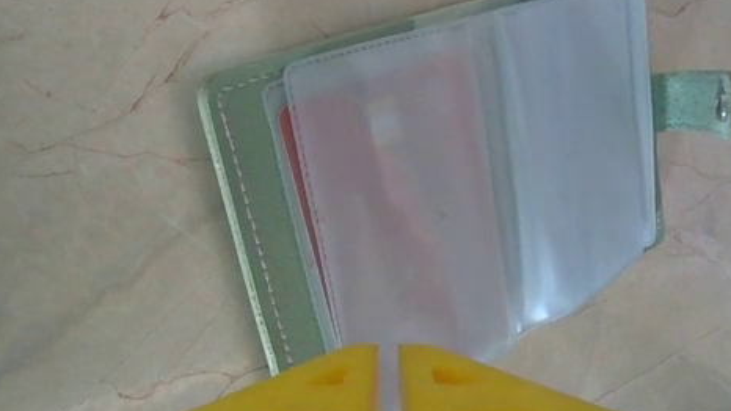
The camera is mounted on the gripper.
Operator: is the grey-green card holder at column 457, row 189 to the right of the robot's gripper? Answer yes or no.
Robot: yes
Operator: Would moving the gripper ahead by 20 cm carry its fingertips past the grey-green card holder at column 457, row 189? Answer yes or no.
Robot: yes
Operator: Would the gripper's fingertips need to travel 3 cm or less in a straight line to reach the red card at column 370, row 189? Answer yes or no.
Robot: no
